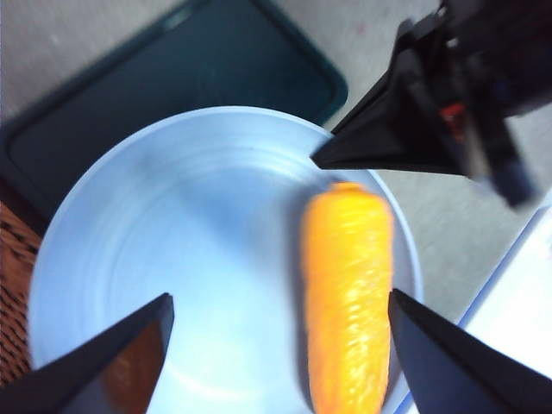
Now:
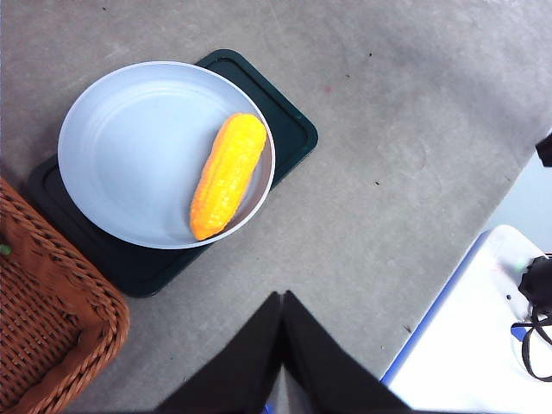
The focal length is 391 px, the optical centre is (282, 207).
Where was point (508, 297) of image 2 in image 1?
out of view
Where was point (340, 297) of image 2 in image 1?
hidden
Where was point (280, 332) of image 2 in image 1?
on the gripper
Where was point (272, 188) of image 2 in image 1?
hidden
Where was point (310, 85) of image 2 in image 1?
[338, 26]
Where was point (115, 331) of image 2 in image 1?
hidden
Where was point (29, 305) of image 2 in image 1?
out of view
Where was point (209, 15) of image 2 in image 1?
out of view
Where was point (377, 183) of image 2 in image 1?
hidden
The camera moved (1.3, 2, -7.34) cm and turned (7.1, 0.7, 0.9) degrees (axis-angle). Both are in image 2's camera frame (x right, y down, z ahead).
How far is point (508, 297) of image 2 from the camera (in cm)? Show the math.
Match in image 1: out of view, so can't triangulate
Depth by eye ~ 44.4 cm
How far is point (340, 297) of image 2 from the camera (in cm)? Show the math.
Match in image 1: hidden, so can't triangulate
Depth by eye ~ 40.2 cm
